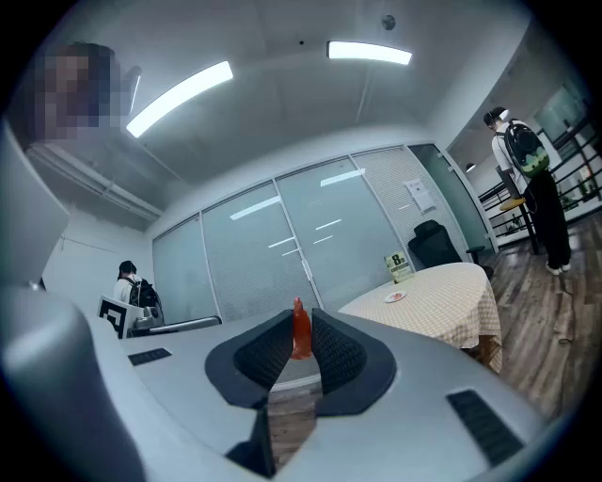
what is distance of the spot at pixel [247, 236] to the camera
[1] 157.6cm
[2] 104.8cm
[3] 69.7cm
[1]
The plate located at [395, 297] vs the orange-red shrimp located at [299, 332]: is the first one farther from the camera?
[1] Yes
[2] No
[1]
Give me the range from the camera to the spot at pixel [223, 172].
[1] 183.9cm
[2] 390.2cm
[1]
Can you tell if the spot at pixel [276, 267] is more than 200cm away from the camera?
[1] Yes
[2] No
[2]
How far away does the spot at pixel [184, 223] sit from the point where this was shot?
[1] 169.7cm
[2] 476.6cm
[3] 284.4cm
[1]
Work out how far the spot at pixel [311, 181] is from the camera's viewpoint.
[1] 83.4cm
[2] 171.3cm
[2]
